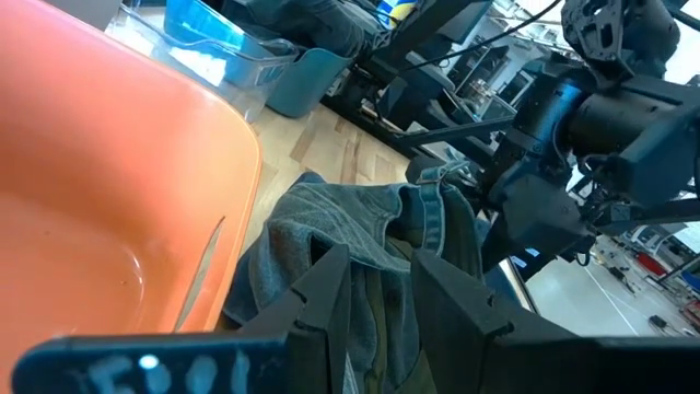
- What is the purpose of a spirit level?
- A spirit level is used to check whether a surface is perfectly horizontal or vertical.
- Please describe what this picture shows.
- A gripper is positioned over a crumpled denim garment beside a plastic bin on a wooden surface, with robotic equipment and a cluttered workspace in the background.
- What distance separates the orange bin located at (100, 197) from the spot at pixel (289, 147)? Use a full sentence.
- From the orange bin located at (100, 197) to the spot at pixel (289, 147) it is 26.7 cm.
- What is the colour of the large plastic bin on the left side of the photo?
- The bin is orange.
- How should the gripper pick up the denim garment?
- Pinch a raised fold, then lift slowly.
- Tell me whether the spot at pixel (289, 147) is closer to the camera than the spot at pixel (210, 212). (yes/no)
- no
